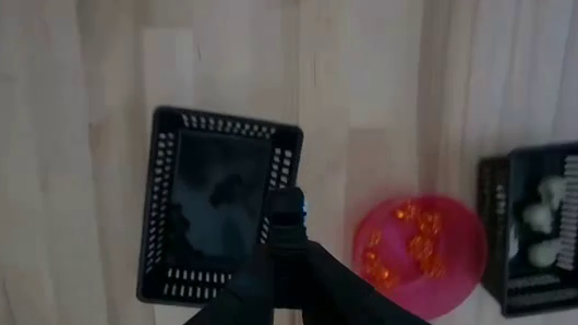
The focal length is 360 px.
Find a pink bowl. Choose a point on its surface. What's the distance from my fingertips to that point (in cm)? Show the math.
Where the fingertips would meet: pixel (281, 259), depth ≈ 10.9 cm
Pink bowl: pixel (425, 295), depth ≈ 34.0 cm
Ahead = object depth - fingertip depth = 34.0 - 10.9 = 23.1 cm
Right of the fingertips ≈ 16.2 cm
Down from the fingertips ≈ 7.4 cm
Straight-line distance = √(ahead² + right² + down²) = √(23.1² + 16.2² + 7.4²) = 29.2 cm
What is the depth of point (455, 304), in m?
0.330
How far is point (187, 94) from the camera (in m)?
0.309
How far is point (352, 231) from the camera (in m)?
0.347
